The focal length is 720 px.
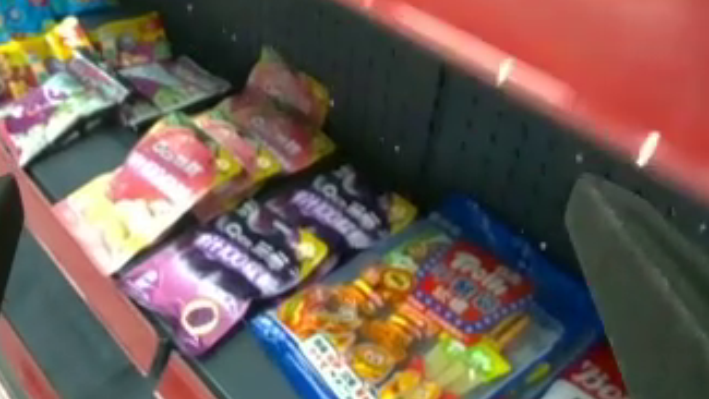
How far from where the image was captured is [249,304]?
587 millimetres

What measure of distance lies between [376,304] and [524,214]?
16.0cm

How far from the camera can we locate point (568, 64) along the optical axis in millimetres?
168

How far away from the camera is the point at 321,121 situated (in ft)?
2.574

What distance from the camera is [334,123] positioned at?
0.779 m

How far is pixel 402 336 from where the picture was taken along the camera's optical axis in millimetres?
549

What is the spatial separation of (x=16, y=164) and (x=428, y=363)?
1.514ft

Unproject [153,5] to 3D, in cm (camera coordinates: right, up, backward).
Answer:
(-26.9, 26.1, -95.0)

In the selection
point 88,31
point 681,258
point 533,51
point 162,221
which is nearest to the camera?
point 681,258

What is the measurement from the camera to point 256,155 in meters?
0.712

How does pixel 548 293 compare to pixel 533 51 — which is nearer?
pixel 533 51

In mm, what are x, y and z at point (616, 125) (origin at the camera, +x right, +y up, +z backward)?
(54, 15, -163)

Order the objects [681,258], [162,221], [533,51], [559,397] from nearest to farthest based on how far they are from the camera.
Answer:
1. [681,258]
2. [533,51]
3. [559,397]
4. [162,221]

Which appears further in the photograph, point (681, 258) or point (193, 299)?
point (193, 299)

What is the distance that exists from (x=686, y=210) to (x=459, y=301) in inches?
6.54

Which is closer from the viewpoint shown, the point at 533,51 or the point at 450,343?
the point at 533,51

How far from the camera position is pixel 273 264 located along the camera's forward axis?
0.622 m

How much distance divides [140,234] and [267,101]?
0.242m

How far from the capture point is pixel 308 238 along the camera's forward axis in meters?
0.644

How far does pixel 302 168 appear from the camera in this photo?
0.731 m

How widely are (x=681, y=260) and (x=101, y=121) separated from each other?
0.740 meters

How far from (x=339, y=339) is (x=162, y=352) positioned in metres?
0.152

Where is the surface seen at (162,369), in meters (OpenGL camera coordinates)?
(-0.162, -0.145, -0.591)
